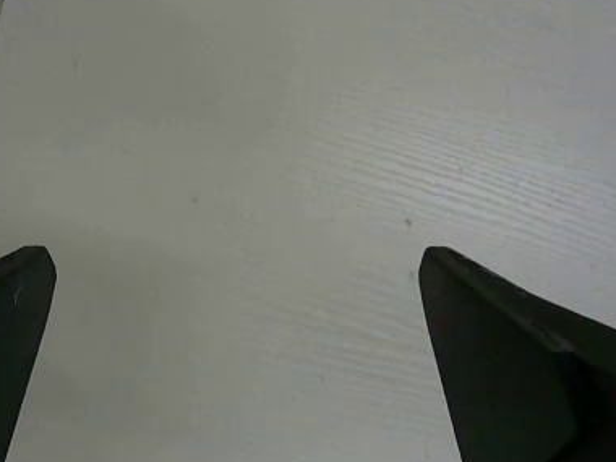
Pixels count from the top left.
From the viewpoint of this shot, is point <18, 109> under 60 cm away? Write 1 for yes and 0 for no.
1
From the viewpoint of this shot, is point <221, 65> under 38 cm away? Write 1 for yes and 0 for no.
1
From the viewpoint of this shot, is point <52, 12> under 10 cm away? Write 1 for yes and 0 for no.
0
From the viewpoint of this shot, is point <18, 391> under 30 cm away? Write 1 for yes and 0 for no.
1
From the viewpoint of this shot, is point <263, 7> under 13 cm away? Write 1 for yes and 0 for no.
0
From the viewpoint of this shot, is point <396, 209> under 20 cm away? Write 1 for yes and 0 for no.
0
